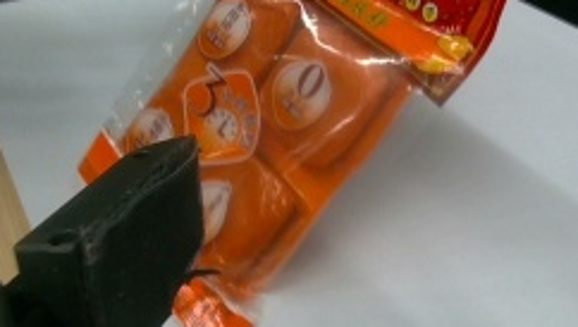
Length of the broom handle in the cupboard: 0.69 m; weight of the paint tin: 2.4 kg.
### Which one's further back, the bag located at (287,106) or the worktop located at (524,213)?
the worktop

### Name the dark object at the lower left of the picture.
A black gripper finger

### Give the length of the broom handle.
0.69 m

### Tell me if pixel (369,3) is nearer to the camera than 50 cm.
yes

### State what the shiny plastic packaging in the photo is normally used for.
It is used to hold and protect the product packed inside it.

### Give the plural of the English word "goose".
Geese

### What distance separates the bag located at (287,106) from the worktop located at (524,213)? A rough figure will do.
17 cm

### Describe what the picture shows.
A black gripper part is in front of a shiny orange and red plastic package lying on a pale surface.

